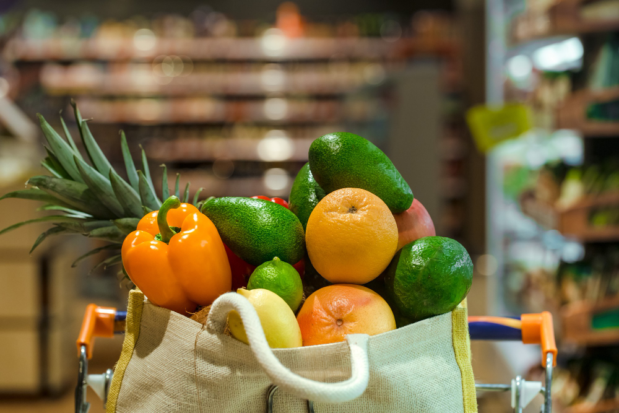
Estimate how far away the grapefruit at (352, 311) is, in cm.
67.7
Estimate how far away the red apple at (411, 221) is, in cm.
80.0
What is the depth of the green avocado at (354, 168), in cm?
78.1
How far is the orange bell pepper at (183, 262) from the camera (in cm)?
71.1
